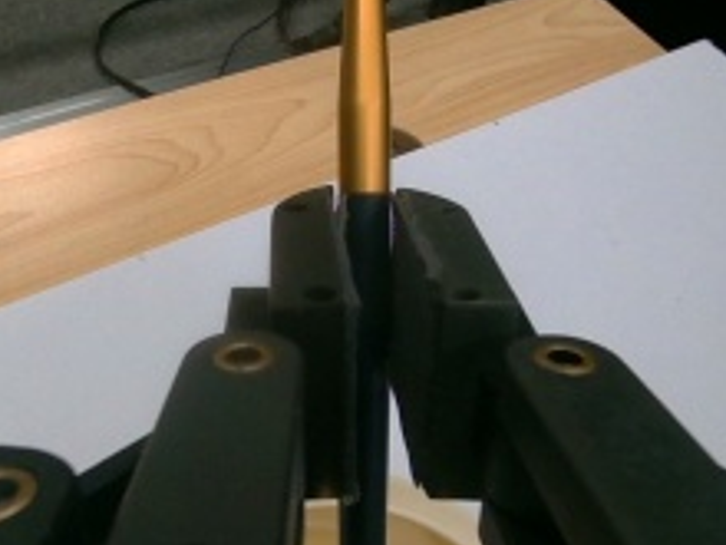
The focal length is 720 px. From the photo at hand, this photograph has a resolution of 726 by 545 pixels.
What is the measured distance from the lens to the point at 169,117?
35.7cm

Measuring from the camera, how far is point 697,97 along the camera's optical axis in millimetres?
433

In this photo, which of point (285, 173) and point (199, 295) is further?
point (285, 173)

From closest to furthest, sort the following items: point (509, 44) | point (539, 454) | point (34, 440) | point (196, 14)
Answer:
point (539, 454), point (34, 440), point (509, 44), point (196, 14)

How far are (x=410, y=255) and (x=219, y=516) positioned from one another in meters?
0.05

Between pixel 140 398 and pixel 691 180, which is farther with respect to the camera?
pixel 691 180

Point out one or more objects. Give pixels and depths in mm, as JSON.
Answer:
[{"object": "stick", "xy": [364, 222], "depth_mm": 112}]

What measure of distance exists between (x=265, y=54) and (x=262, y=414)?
1464 mm

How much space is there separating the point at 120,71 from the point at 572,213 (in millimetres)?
1164

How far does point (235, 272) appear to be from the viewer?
0.28 m

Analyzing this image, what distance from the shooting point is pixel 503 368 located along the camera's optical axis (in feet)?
0.26

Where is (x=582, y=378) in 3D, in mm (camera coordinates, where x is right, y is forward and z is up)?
(23, 77, -11)

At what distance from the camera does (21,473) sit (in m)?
0.06

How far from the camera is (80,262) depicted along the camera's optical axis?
0.965ft

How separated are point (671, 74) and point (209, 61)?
1111 mm

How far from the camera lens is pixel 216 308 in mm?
273

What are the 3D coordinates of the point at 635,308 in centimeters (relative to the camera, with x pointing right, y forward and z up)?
(12.0, 32.4, -1.7)

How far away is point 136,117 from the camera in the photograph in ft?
1.16
